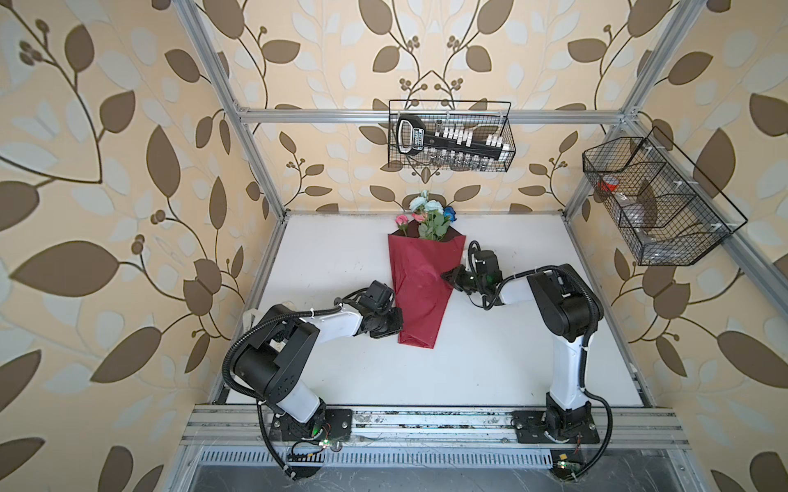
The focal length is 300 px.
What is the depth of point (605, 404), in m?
0.683
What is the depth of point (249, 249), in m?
1.043
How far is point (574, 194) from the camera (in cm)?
118.4
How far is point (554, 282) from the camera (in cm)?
63.1
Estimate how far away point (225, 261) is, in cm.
92.1
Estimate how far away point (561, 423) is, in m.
0.659
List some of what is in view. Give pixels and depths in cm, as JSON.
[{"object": "black tool in basket", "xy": [413, 137], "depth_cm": 87.7}]
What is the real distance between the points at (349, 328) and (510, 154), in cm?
63.3
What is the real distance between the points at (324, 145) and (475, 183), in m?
0.570
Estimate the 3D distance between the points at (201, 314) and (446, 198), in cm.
90.2
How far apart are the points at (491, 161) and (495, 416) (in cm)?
69.0
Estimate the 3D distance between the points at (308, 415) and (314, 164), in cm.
80.9
